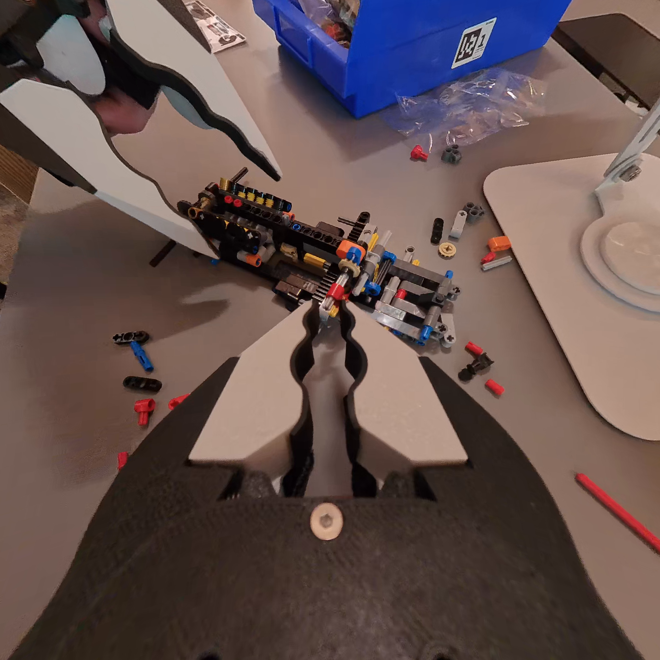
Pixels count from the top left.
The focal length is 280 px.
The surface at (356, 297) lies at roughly 184 mm from the camera.
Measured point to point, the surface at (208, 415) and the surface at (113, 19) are 176 mm apart.
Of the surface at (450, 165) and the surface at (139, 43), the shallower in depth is the surface at (139, 43).
